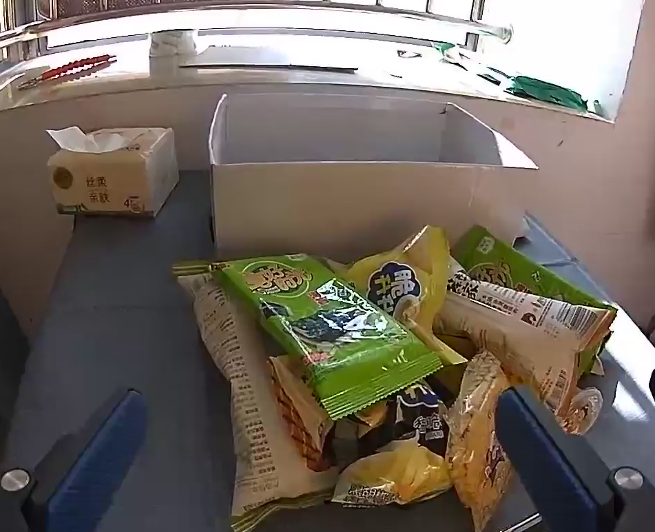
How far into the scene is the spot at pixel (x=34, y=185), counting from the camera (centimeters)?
49.4 centimeters
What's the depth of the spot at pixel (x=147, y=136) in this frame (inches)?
17.0 inches
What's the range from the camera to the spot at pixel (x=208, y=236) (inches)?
16.7 inches
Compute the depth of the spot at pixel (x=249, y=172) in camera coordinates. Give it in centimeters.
29.4 centimeters
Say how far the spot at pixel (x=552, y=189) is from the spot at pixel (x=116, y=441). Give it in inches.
32.0 inches
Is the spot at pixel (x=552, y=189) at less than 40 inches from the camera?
yes
